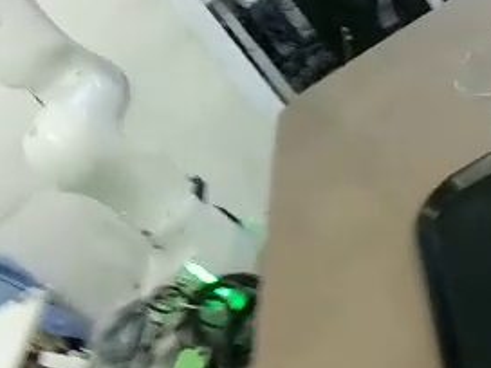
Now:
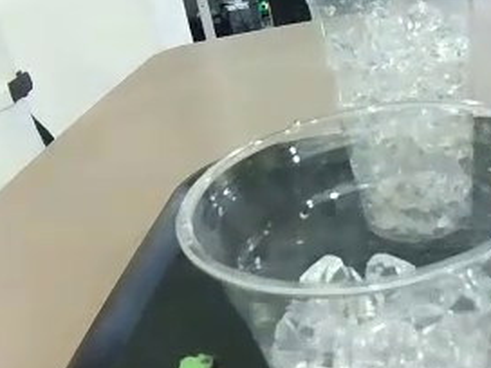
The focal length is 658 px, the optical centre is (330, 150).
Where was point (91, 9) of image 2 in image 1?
[155, 75]
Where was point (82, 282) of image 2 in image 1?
[403, 316]
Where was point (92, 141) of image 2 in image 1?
[305, 213]
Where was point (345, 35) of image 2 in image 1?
out of view
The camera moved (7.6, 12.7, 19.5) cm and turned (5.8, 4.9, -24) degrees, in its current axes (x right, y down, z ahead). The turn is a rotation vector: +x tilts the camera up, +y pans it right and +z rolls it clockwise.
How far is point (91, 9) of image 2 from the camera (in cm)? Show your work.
In image 1: (155, 75)
Lens distortion: too large to triangulate
Depth by eye ≈ 175.6 cm
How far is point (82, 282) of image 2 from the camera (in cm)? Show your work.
In image 1: (403, 316)
Lens distortion: too large to triangulate
Depth by eye ≈ 33.0 cm
